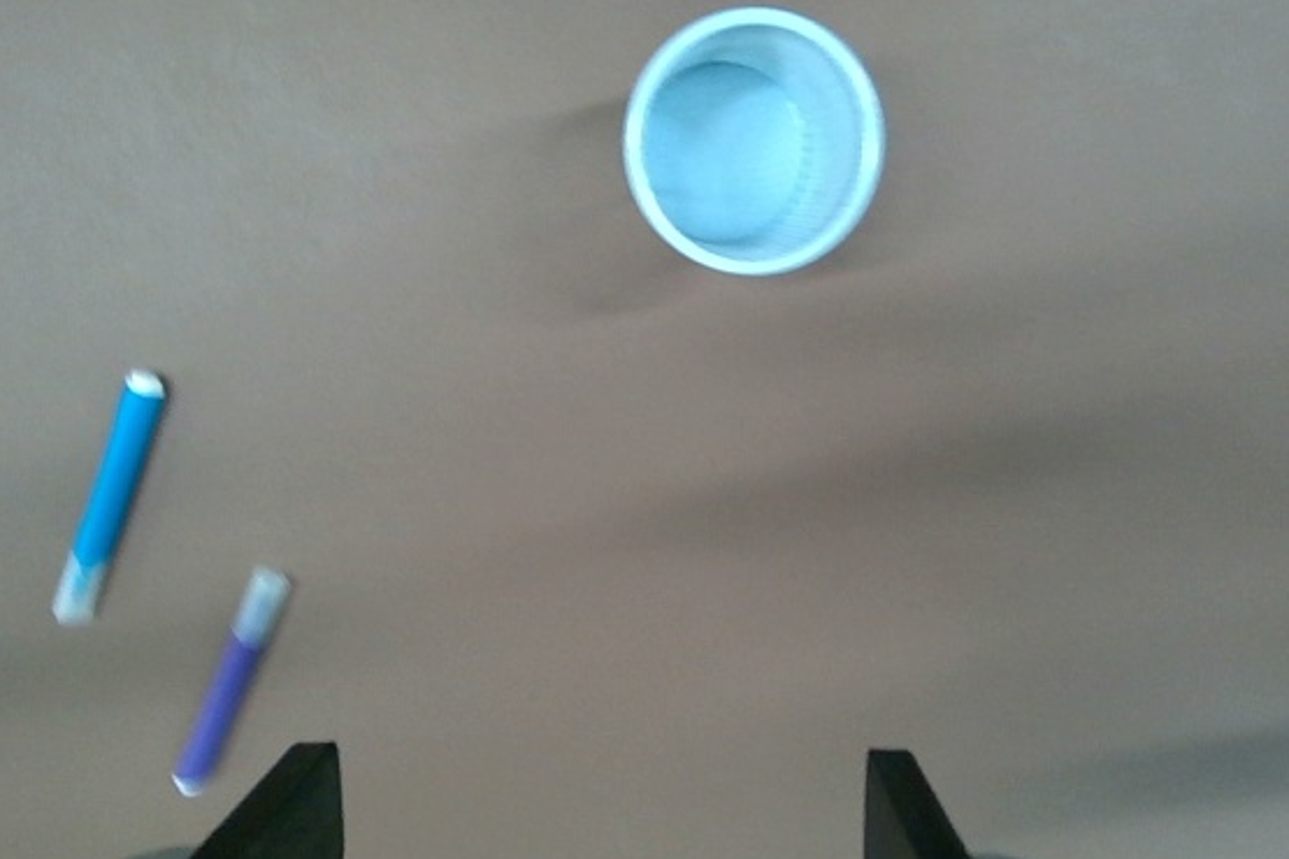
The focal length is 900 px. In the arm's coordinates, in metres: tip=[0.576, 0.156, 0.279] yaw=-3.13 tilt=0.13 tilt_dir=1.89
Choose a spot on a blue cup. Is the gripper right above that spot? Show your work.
Blue cup: at (753, 140)
Going straight down, the gripper lands at: (621, 428)
Gap right in the image ~ 0.063 m
Gap up in the image ~ 0.132 m
Image right, in the arm's axes = (cos(yaw), sin(yaw)) = (cos(-3.13), sin(-3.13)) = (-1.000, -0.012)
Image up, in the arm's axes = (-sin(yaw), cos(yaw)) = (0.012, -1.000)
Move = gap right * image right + gap up * image up = 0.063 * (-1.000, -0.012) + 0.132 * (0.012, -1.000) = (-0.061, -0.133) m
New position = tip + move = (0.576, 0.156) + (-0.061, -0.133) = (0.515, 0.023) m
Distance to move = sqrt((-0.061)**2 + (-0.133)**2) = 0.146 m
Lined up (within 0.02 m)? 0.146 >= 0.02, so no
